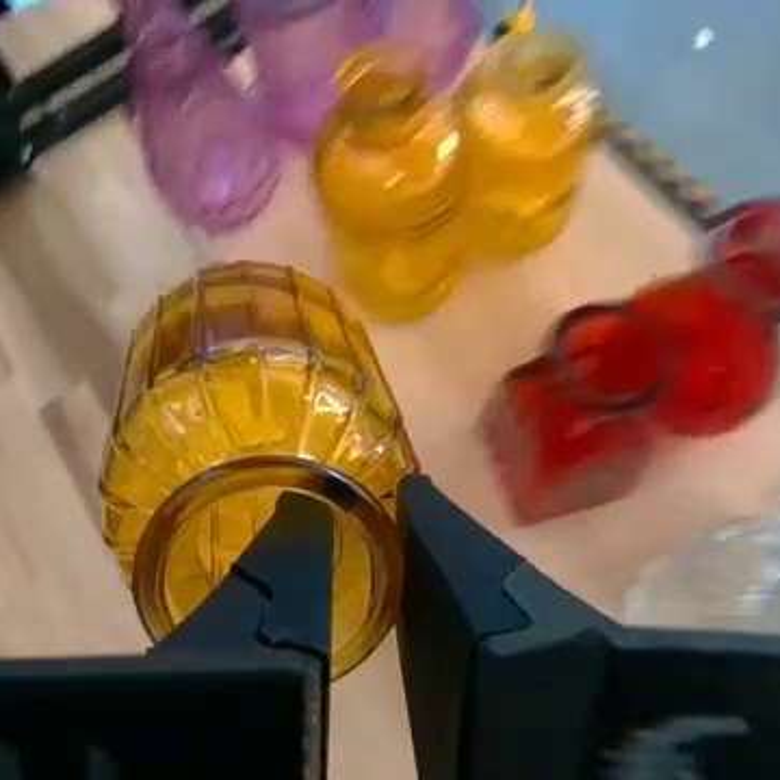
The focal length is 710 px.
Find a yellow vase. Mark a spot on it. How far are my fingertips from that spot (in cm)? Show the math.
Where the fingertips would meet: at (356, 511), depth ≈ 10.9 cm
Yellow vase: at (388, 154), depth ≈ 27.1 cm
Ahead = object depth - fingertip depth = 27.1 - 10.9 = 16.2 cm
Right of the fingertips ≈ 2.9 cm
Down from the fingertips ≈ -11.0 cm
Distance = √(ahead² + right² + down²) = √(16.2² + 2.9² + (-11.0)²) = 19.8 cm
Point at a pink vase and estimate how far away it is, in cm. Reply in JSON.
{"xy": [211, 148], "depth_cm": 40.1}
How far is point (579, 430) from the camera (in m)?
0.25
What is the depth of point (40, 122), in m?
0.62
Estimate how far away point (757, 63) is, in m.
1.48
